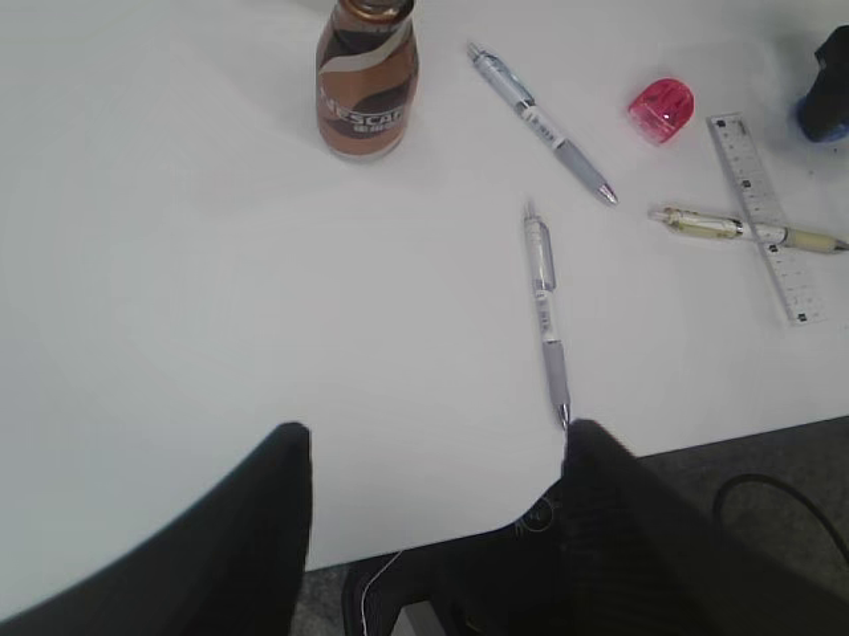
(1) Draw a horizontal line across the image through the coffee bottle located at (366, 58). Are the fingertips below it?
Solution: yes
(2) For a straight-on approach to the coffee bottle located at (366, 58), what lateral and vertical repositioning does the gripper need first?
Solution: left by 3.3 centimetres, then up by 6.6 centimetres
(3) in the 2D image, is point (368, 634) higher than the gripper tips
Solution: no
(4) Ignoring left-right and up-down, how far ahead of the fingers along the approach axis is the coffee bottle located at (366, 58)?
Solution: 24.1 centimetres
